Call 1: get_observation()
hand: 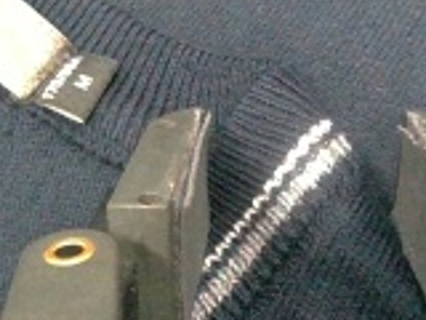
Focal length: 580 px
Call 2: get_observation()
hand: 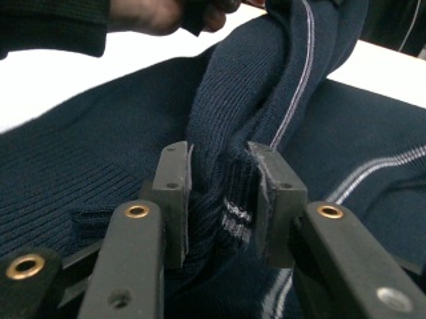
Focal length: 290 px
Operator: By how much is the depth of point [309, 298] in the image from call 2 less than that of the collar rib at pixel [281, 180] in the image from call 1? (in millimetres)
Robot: 24
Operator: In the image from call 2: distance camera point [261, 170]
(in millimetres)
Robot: 93
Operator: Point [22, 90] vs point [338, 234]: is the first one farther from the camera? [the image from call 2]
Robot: yes
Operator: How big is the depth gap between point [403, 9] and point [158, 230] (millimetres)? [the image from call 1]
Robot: 38
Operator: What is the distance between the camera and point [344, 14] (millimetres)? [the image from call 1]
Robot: 111
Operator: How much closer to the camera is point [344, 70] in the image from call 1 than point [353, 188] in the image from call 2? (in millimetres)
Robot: 97
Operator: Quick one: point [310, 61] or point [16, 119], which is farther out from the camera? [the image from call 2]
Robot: point [16, 119]
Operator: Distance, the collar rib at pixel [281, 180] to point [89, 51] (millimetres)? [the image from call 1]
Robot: 49
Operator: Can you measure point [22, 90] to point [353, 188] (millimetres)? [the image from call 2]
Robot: 299
